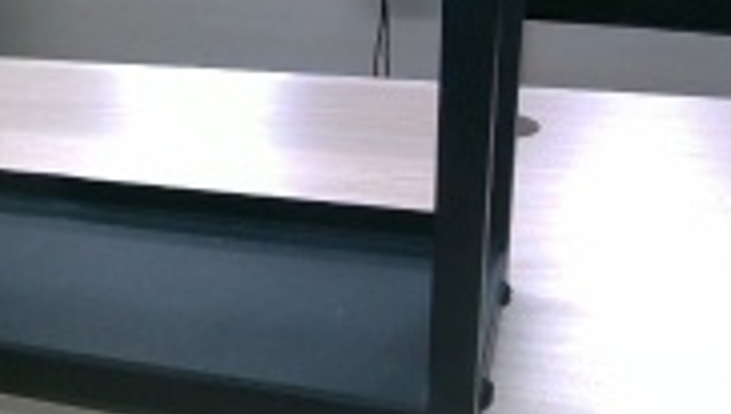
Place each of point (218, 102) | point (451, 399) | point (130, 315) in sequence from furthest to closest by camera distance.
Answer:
point (218, 102), point (130, 315), point (451, 399)

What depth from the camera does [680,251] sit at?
36.0 centimetres

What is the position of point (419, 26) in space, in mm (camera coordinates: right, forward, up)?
(103, 1691, 350)

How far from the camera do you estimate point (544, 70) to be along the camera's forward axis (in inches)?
63.76

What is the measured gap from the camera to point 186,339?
273mm

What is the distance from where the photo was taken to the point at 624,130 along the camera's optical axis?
1.715 feet

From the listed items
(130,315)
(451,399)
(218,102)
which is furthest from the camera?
(218,102)

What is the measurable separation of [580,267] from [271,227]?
122 millimetres

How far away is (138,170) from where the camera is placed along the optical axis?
448 millimetres

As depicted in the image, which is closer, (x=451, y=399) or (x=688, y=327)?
(x=451, y=399)

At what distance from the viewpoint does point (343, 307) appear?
11.63 inches

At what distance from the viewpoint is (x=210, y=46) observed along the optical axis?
178.0cm

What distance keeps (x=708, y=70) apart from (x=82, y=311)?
1472 millimetres

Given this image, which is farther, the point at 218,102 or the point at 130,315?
the point at 218,102

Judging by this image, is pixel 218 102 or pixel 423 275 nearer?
pixel 423 275

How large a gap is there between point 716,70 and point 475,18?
1514mm

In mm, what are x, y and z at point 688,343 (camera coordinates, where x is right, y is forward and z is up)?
(104, 291, -44)

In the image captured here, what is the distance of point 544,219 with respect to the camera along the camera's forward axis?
39.0 centimetres

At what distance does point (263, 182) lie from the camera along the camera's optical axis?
0.43 metres

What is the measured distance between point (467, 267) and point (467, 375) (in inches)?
1.07

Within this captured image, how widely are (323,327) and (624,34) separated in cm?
141.1

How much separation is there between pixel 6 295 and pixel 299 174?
181 millimetres

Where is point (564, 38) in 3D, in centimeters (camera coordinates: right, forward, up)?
(35.7, 159.3, 30.6)
